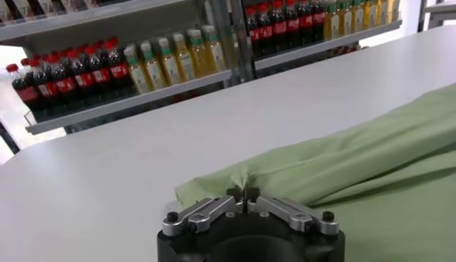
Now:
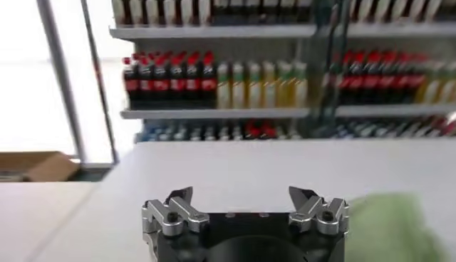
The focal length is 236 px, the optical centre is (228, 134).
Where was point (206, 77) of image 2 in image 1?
[113, 64]
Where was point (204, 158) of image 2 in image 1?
[101, 140]
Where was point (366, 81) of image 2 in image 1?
[276, 29]
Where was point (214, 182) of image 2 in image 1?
[106, 160]
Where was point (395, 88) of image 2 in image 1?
[305, 28]
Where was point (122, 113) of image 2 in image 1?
[29, 129]
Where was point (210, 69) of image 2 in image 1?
[116, 54]
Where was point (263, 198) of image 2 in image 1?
[157, 158]
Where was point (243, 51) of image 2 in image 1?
[152, 29]
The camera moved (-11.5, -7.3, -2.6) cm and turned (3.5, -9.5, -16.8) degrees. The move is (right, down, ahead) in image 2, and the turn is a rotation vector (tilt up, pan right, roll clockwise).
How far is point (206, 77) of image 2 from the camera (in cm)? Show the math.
Match in image 1: (113, 64)
Lens distortion: small
With the camera's turn undone = (113, 64) rotated by (-3.5, 9.5, 16.8) degrees = (180, 60)
Parallax in x = 180 − 206 = -26 px
Pixels from centre = 180 − 228 = -48 px
Depth = (focal length × move right − pixels from centre × move ahead) ÷ parallax = (236 × (-11.5) − (-48) × (-2.6)) ÷ (-26) = (-2714 − 124.8) ÷ (-26) = -2838.8 ÷ (-26) = 109.2 cm
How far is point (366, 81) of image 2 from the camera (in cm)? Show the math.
Match in image 1: (276, 29)
Lens distortion: small
With the camera's turn undone = (276, 29) rotated by (-3.5, 9.5, 16.8) degrees = (344, 65)
Parallax in x = 344 − 366 = -22 px
Pixels from centre = 344 − 228 = 116 px
Depth = (focal length × move right − pixels from centre × move ahead) ÷ parallax = (236 × (-11.5) − 116 × (-2.6)) ÷ (-22) = (-2714 − (-301.6)) ÷ (-22) = -2412.4 ÷ (-22) = 109.7 cm
